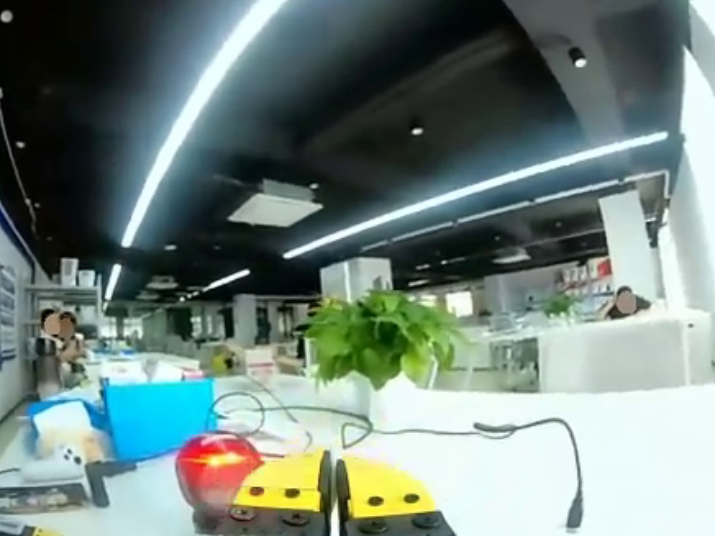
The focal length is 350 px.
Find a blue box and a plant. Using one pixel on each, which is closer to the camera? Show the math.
Blue box: at (153, 417), depth: about 52.5 cm
Plant: at (382, 335), depth: about 72.5 cm
Depths: 52.5 < 72.5
Closer: blue box
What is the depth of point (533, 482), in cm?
36.1
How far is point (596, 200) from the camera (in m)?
4.040
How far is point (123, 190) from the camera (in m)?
3.383
